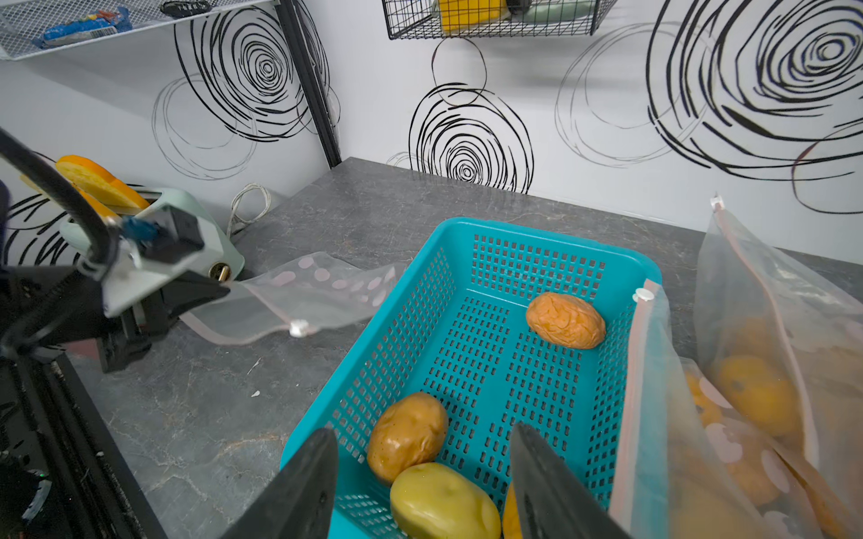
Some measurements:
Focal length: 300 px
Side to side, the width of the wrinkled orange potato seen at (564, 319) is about 58 mm.
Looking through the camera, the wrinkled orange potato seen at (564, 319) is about 360 mm away.
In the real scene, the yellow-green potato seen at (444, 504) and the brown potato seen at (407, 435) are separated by 65 mm, point to point.
